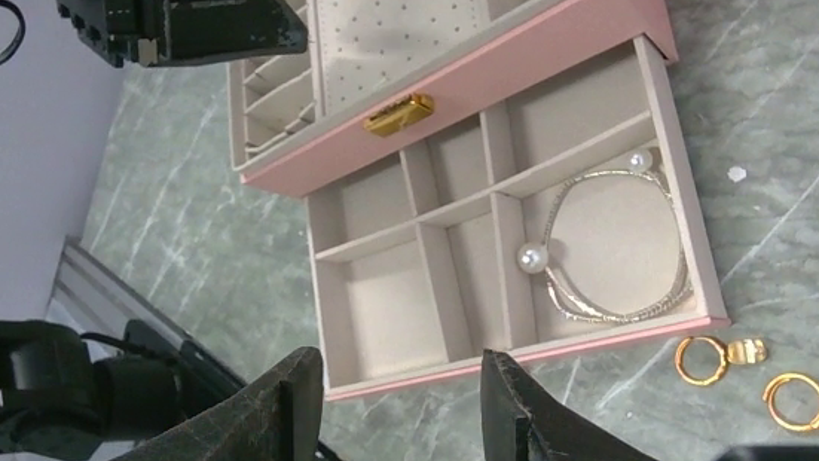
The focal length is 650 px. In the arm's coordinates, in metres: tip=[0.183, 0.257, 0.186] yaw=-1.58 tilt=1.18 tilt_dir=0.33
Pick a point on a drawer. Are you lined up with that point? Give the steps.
Drawer: pixel (424, 222)
Going straight down, the gripper lands at: (668, 388)
Offset right in the picture ≈ -0.110 m
Offset up in the picture ≈ 0.088 m
Picture right, in the arm's axes = (cos(yaw), sin(yaw)) = (cos(-1.58), sin(-1.58)) = (-0.009, -1.000)
Picture up, in the arm's axes = (-sin(yaw), cos(yaw)) = (1.000, -0.009)
Move = offset right × picture right + offset up × picture up = -0.110 × (-0.009, -1.000) + 0.088 × (1.000, -0.009) = (0.089, 0.109) m
Goal = tip + move = (0.183, 0.257) + (0.089, 0.109) = (0.272, 0.366) m
Length of the move = √(0.089² + 0.109²) = 0.141 m
Lined up (within 0.02 m)? 0.141 ≥ 0.02, so no
